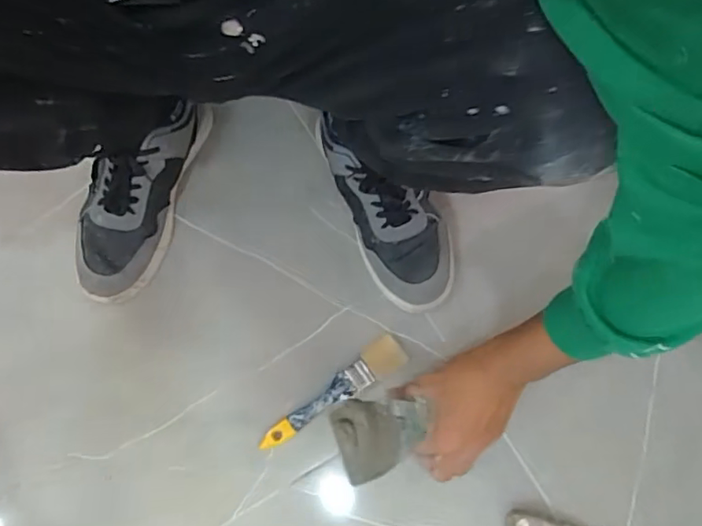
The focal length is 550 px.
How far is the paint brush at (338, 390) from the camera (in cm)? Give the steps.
Edges: (259, 444), (403, 347)
True size parallel to the image plane ≈ 19.4 cm
Apparent size = √((403 − 259)² + (444 − 347)²) = 174 px
Distance = focal length × true size ÷ apparent size = 550 × 19.4 ÷ 174 = 61.3 cm
